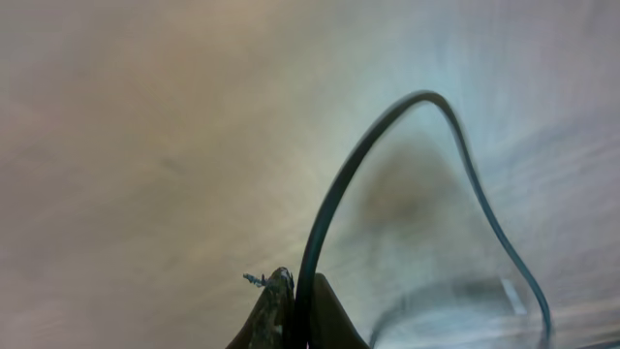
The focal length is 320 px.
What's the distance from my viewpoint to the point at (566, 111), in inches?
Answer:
8.7
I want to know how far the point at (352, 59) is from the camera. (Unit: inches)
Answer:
10.7
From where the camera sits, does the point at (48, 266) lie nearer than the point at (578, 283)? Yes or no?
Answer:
No
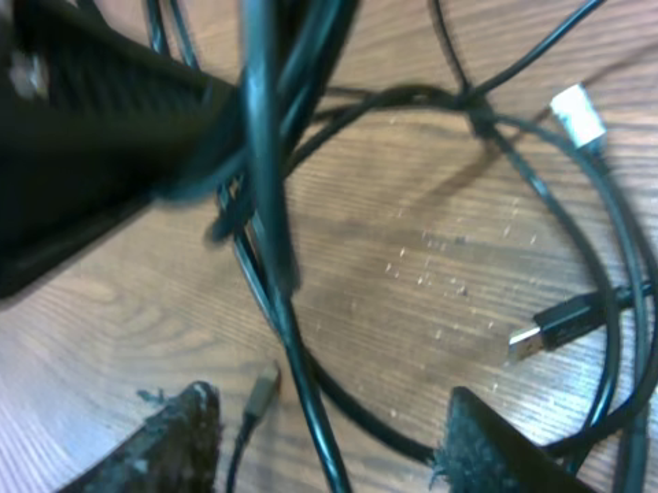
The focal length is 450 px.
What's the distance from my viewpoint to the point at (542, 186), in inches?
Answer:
8.0
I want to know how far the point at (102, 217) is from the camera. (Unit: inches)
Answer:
3.8
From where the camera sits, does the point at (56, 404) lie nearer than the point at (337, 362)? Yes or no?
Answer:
No
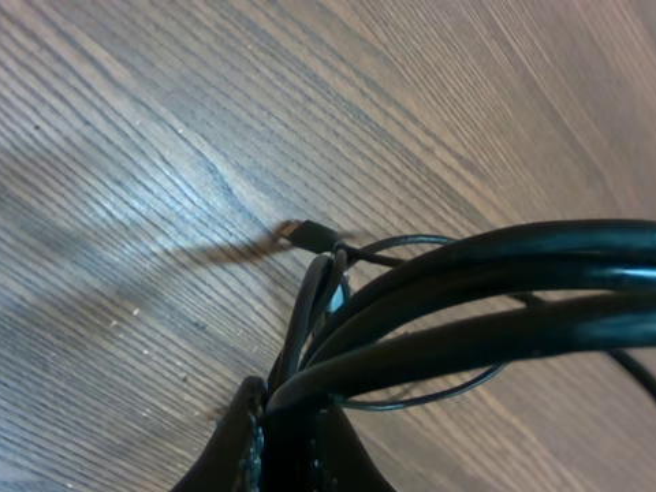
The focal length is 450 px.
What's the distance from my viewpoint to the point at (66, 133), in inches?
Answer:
7.1
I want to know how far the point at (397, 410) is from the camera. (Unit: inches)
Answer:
11.2
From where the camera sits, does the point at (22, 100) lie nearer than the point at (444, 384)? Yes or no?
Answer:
Yes
